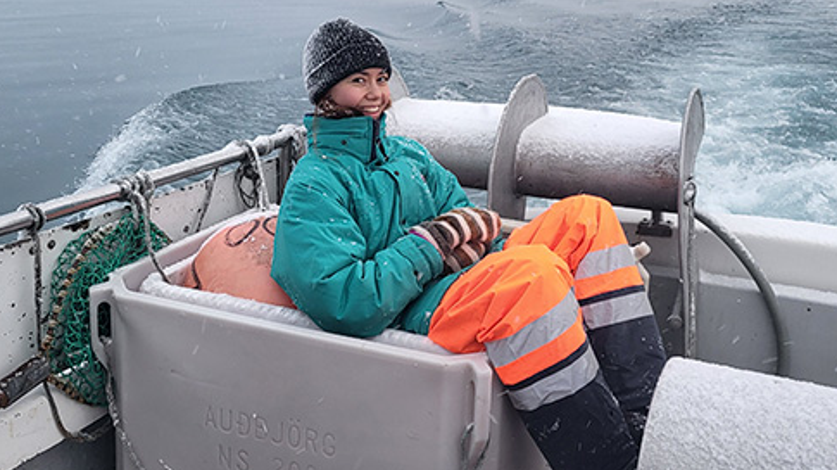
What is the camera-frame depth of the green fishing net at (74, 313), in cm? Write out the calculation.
Edge pixels: (128, 211), (73, 400)
True size across the line of sight ≈ 40.0 cm
Apparent size = √((128 - 73)² + (400 - 211)²) = 197 px
Focal length ≈ 850 px
Depth = focal length · true size / apparent size = 850 · 40.0 / 197 = 172.6 cm
